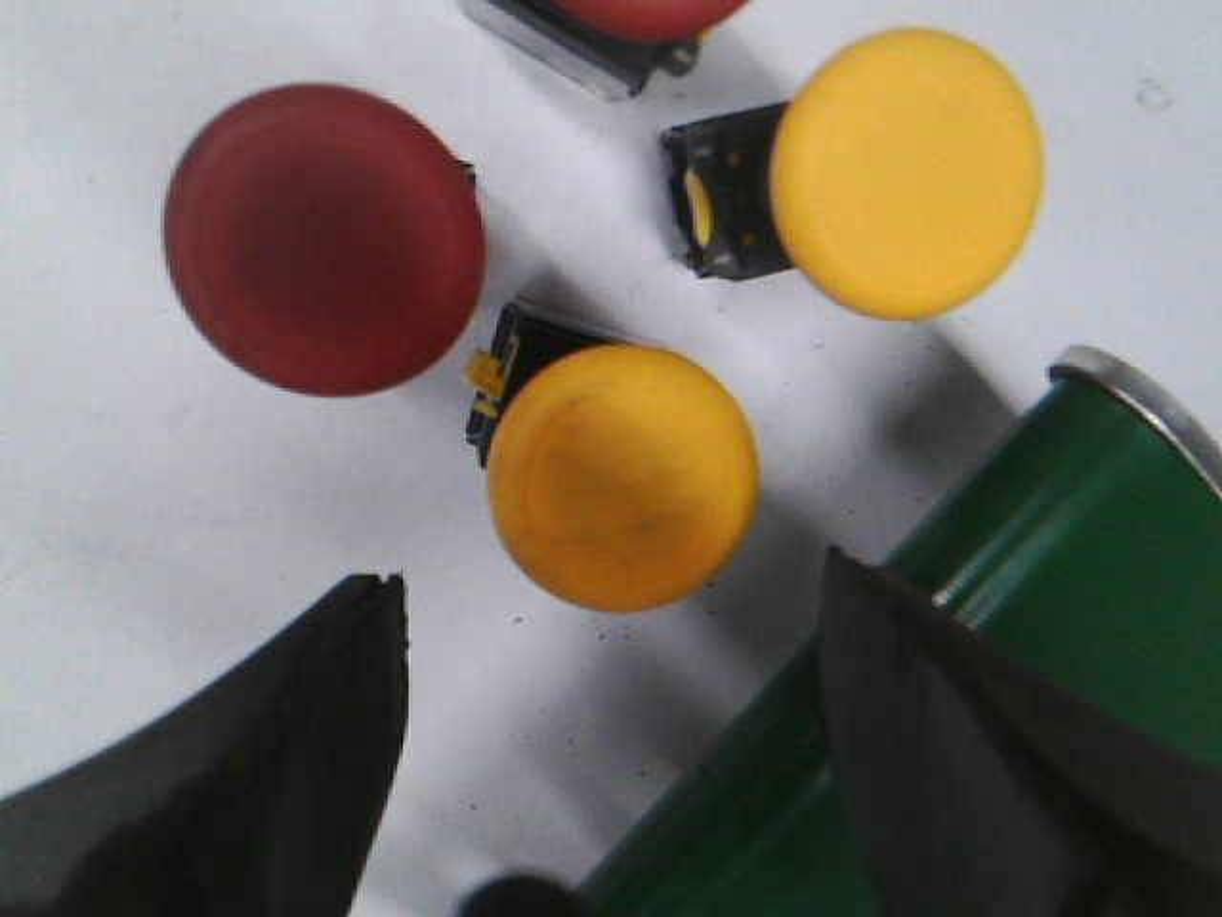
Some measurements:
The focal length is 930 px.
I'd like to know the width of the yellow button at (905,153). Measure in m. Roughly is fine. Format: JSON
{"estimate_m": 0.04}

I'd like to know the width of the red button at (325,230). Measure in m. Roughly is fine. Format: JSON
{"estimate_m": 0.04}

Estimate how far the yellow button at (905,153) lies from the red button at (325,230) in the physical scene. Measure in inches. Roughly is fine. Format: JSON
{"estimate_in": 3}

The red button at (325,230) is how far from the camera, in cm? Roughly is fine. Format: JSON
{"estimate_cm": 11}

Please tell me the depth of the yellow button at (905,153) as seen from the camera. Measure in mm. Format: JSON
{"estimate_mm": 126}

